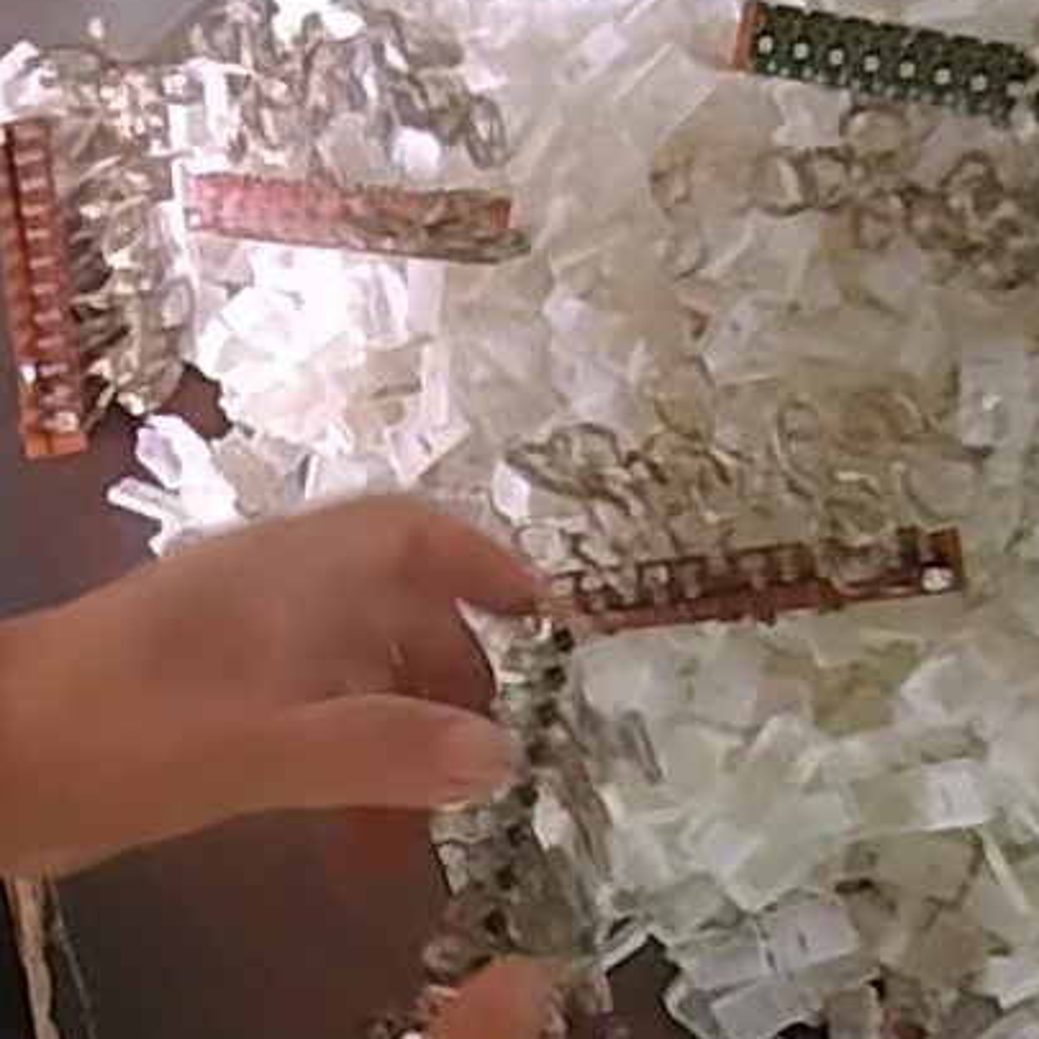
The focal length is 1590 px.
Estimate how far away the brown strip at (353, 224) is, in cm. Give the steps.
Edge pixels: (183, 207), (519, 230)
Real size ≈ 11.0 cm
Size in the image = sqrt((519 - 183)^2 + (230 - 207)^2) = 337 px
Depth = focal length * real size / size in the image = 1590 * 11.0 / 337 = 51.9 cm
